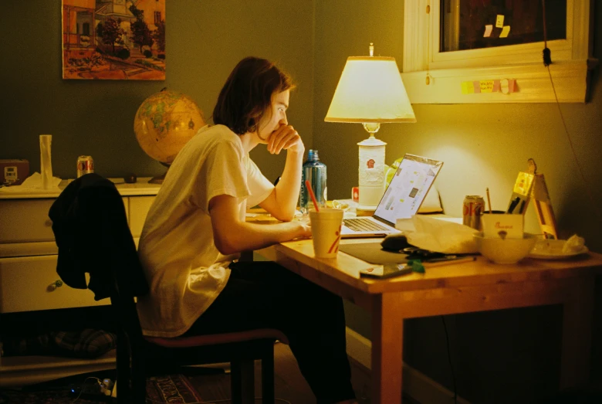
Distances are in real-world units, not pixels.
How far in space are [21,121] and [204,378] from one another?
1447 mm

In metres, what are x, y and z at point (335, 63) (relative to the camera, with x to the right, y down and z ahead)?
(0.17, -0.69, 3.50)

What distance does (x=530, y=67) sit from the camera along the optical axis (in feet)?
6.86

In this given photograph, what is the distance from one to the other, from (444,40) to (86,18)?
1698mm

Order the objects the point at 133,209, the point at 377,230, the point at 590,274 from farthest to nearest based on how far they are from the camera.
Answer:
the point at 133,209, the point at 377,230, the point at 590,274

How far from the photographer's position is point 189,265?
1967 millimetres

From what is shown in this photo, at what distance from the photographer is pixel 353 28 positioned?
10.8 feet

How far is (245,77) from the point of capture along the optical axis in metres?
2.13

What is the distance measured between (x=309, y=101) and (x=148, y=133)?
103cm

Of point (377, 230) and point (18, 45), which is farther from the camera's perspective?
point (18, 45)

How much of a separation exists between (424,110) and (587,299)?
109cm

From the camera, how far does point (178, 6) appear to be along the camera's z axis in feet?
11.3

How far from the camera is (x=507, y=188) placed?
225cm

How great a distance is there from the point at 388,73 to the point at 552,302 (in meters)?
1.07

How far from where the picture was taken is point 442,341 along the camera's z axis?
261 cm

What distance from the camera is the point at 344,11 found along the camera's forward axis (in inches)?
133

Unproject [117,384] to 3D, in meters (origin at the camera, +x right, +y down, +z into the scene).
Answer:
(-0.52, 0.51, 1.98)

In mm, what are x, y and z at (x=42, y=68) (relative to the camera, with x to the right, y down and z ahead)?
(-1199, -618, 3258)

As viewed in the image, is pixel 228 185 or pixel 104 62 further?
pixel 104 62

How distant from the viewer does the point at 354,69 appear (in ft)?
8.38

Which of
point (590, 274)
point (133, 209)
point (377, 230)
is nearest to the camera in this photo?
point (590, 274)

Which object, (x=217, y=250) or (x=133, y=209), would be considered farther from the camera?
(x=133, y=209)

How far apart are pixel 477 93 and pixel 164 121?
138cm
